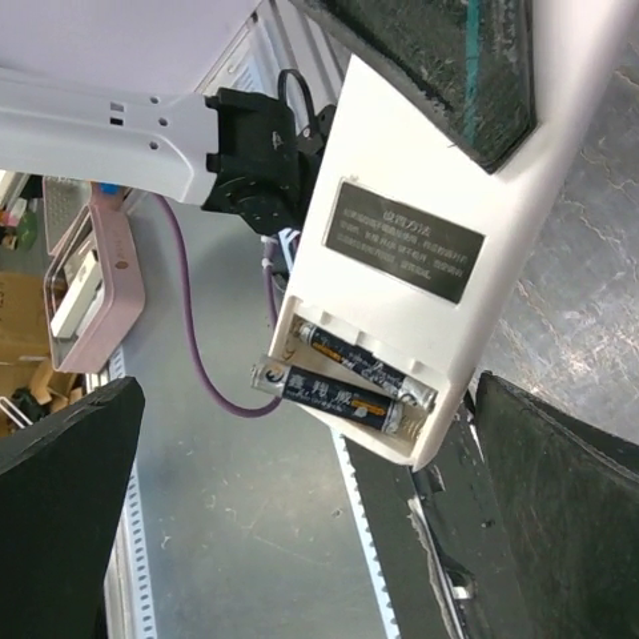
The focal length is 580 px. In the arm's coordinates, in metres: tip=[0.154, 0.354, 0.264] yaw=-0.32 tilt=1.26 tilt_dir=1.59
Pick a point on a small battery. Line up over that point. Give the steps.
Small battery: at (284, 380)
Where the gripper would land: (331, 390)
Offset right in the image ~ -0.010 m
Offset up in the image ~ 0.003 m
Image right, in the arm's axes = (cos(yaw), sin(yaw)) = (cos(-0.32), sin(-0.32)) = (0.949, -0.315)
Image up, in the arm's axes = (-sin(yaw), cos(yaw)) = (0.315, 0.949)
Move = offset right * image right + offset up * image up = -0.010 * (0.949, -0.315) + 0.003 * (0.315, 0.949) = (-0.009, 0.006) m
Target = tip + move = (0.154, 0.354) + (-0.009, 0.006) = (0.145, 0.360) m
Length of the move = sqrt((-0.009)**2 + 0.006**2) = 0.011 m
Lined up before moving (within 0.02 m)? 0.011 < 0.02, so yes
